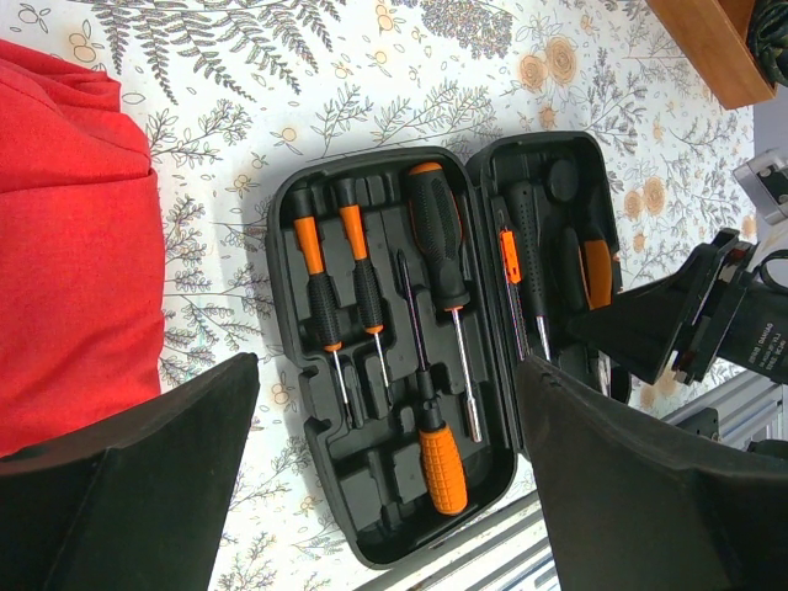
Question: In this image, how far are the gripper's fingertips from the red cloth near (80, 221)? Report lengths in mm.
Answer: 152 millimetres

Question: tcp to the black tool case near (367, 464) along the approach axis, how far
Report lengths in mm.
Answer: 33 millimetres

Question: sideways offset the black tool case near (367, 464) vs gripper
Report lengths in mm.
Answer: 14 millimetres left

